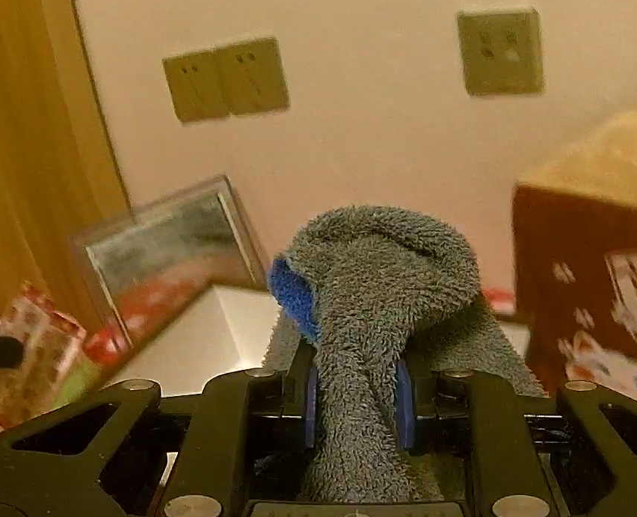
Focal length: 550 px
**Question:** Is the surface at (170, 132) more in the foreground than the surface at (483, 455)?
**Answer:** No.

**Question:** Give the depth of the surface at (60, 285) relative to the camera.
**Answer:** 70.2 cm.

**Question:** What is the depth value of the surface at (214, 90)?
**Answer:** 67.7 cm.

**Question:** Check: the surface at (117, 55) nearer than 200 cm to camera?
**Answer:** Yes.

